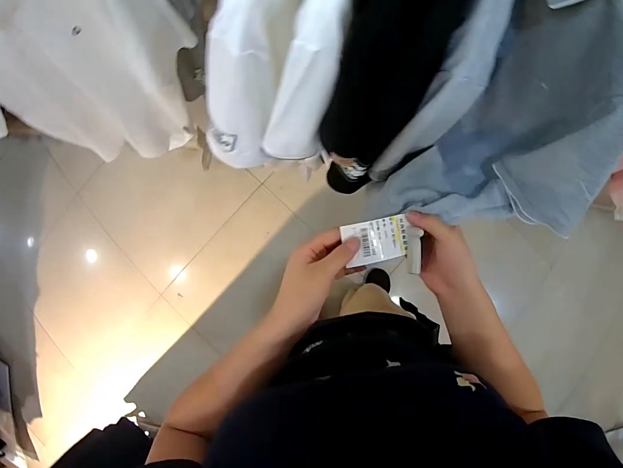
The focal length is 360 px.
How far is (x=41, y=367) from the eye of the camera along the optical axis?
1.23 meters

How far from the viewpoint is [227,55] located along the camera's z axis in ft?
0.94

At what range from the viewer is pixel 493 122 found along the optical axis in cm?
46.2

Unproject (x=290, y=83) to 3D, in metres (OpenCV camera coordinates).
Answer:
(-0.021, -0.144, 0.323)

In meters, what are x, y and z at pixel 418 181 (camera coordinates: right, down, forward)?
(0.131, -0.063, 0.426)

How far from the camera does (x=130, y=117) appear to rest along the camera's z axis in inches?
27.08

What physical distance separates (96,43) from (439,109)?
53.2 centimetres

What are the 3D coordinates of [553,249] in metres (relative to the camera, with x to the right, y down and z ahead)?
(1.070, 0.086, 1.337)

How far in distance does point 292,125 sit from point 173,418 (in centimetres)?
36.6

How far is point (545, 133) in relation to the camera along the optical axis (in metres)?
0.37

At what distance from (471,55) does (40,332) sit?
1827 millimetres

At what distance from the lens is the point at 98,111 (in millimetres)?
645

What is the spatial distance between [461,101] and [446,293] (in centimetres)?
20.3

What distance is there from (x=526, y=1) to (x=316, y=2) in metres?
0.26

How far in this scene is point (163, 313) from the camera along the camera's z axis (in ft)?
4.31

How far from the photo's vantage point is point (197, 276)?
1.31m

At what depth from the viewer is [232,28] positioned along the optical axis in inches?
10.18
